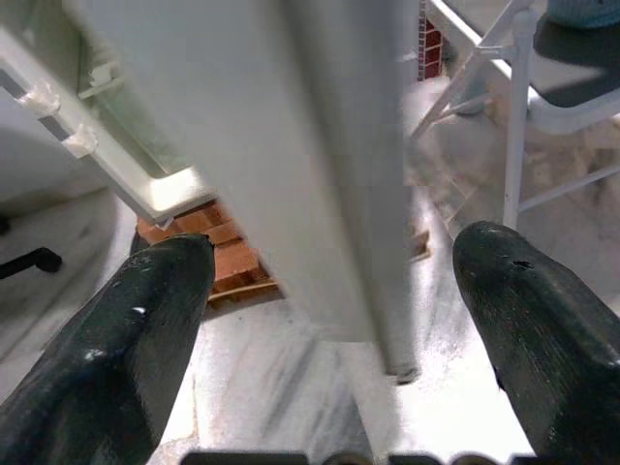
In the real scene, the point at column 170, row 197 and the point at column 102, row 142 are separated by 16.0 centimeters, point to point.
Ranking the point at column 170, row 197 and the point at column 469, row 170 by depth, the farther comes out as the point at column 469, row 170.
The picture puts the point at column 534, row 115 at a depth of 51.5 centimeters.
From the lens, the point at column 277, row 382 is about 78.7 centimeters away.
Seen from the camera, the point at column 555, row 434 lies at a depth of 6.4 centimeters.
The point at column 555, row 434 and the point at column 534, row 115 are 54.9 centimeters apart.
